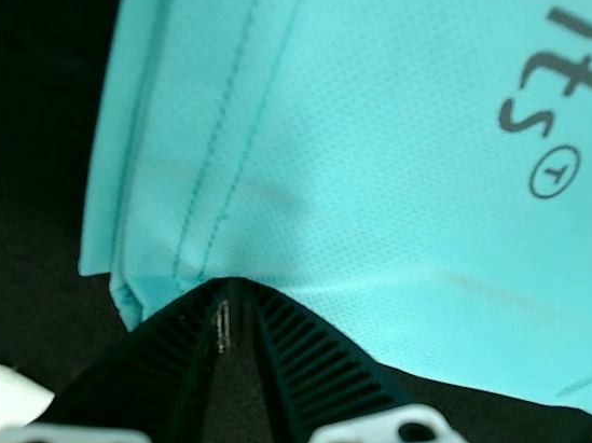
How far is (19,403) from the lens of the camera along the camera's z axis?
14.8 cm

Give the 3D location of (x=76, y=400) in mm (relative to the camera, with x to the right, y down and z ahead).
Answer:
(-38, 31, 83)

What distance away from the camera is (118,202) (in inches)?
4.69

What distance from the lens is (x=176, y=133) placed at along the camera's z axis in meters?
0.110

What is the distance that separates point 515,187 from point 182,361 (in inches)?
3.84

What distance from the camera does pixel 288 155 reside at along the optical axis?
0.114 m

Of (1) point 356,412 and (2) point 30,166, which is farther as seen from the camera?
(2) point 30,166

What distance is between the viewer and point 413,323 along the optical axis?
0.151 metres

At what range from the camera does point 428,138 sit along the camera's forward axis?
120 mm

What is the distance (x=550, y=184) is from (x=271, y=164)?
7.9 centimetres

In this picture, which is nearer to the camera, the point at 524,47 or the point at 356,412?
the point at 356,412

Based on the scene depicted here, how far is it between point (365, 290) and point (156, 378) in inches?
2.63

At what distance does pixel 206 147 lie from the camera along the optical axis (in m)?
0.111

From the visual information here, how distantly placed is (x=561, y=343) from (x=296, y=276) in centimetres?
10.4

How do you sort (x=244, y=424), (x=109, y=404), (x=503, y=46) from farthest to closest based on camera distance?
(x=244, y=424)
(x=503, y=46)
(x=109, y=404)

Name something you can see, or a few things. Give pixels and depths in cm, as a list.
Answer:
- teal shirt (381,155): 11.9 cm
- black table (14,123): 11.6 cm

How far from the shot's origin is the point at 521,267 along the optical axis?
0.148 metres

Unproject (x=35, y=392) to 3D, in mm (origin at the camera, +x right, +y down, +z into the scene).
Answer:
(-80, 52, 149)
